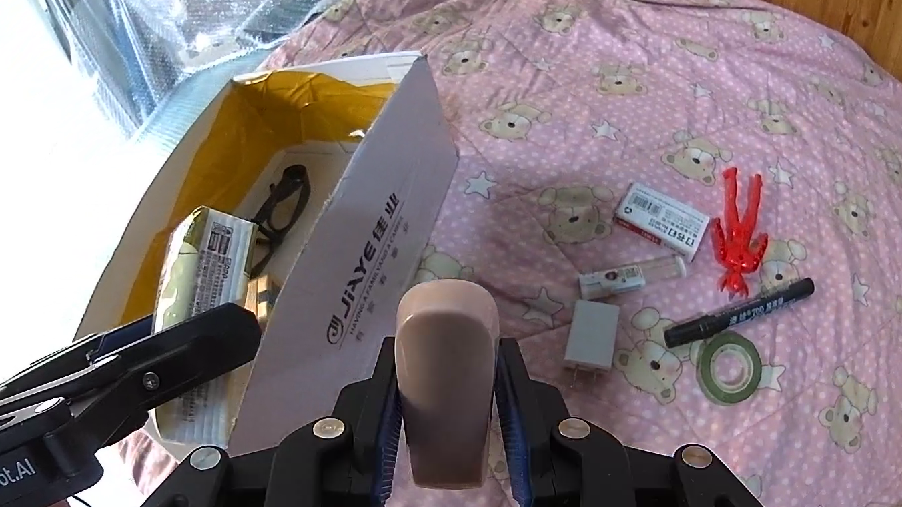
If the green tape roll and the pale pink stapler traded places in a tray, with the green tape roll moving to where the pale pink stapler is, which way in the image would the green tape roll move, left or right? Left.
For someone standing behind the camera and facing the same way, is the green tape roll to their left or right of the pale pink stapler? Right.
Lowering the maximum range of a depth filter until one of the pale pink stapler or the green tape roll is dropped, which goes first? The green tape roll.
